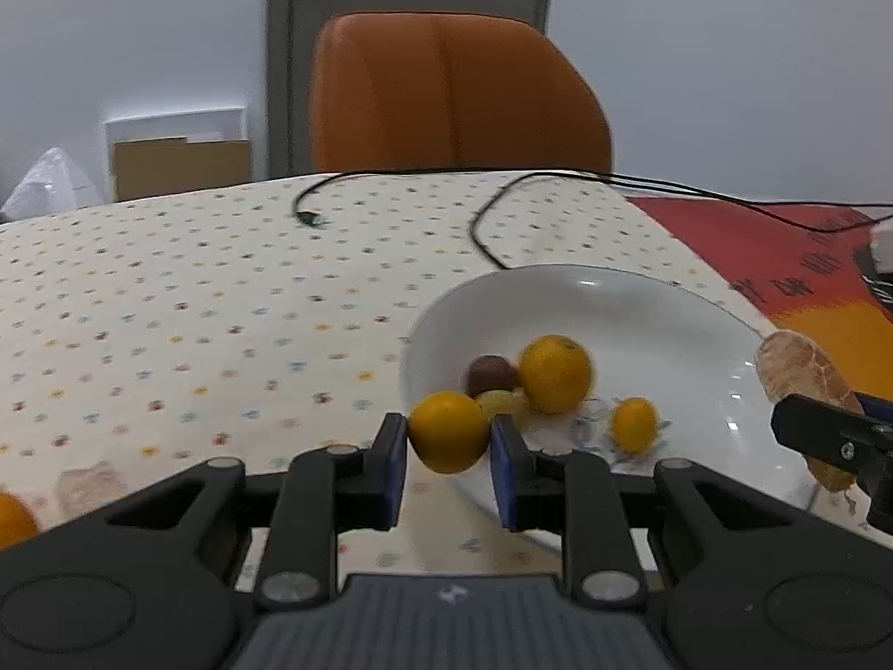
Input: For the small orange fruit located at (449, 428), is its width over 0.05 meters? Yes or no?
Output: No
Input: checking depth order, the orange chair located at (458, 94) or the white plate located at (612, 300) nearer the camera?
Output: The white plate
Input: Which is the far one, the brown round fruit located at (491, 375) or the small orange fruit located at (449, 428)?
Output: The brown round fruit
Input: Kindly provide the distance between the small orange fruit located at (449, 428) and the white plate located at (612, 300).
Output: About 8.2 inches
